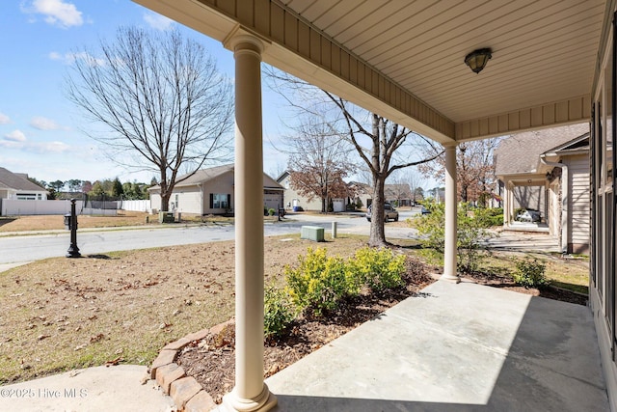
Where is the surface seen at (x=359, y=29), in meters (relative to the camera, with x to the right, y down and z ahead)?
(0.47, -1.65, 2.45)

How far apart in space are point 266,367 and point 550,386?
2.49 m

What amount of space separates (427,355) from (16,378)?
3.89 m

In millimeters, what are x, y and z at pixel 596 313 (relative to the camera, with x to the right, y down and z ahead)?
(3501, 1302, 3197)

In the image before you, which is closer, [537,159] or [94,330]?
[94,330]

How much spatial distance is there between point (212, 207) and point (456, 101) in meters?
23.0

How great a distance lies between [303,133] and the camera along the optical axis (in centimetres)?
902

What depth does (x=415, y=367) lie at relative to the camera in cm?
249

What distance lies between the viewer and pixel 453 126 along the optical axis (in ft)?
16.7

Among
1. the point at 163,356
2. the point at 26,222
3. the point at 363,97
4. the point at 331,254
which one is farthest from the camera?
the point at 26,222

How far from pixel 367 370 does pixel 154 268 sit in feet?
18.6

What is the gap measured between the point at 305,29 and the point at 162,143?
1893 centimetres

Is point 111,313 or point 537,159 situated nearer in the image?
point 111,313

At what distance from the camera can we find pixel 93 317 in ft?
11.9

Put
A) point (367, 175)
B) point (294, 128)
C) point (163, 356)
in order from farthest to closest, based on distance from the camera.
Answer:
point (367, 175)
point (294, 128)
point (163, 356)

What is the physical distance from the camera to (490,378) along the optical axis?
7.70 ft

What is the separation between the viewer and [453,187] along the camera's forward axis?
16.8 ft

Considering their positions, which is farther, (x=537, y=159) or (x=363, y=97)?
(x=537, y=159)

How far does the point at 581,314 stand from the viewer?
3.71 m

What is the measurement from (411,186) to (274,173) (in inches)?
1302

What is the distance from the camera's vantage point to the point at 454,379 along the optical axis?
7.63 feet

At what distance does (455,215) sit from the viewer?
507cm

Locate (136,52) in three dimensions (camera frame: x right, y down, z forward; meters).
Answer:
(-10.03, -8.93, 15.31)
